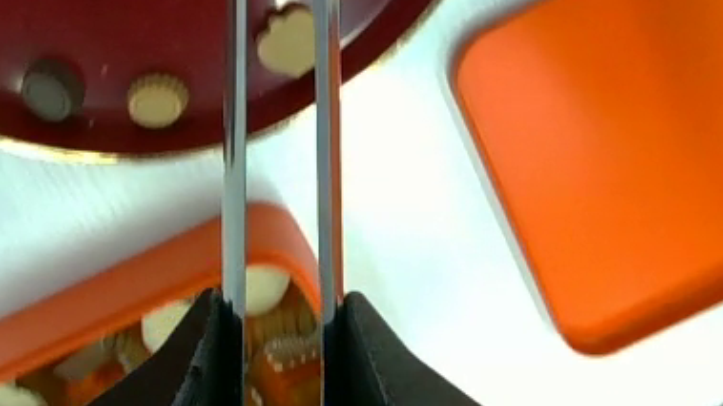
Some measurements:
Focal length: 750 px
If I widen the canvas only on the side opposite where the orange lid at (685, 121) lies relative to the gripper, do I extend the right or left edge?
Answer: left
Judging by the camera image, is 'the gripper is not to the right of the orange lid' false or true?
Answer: true
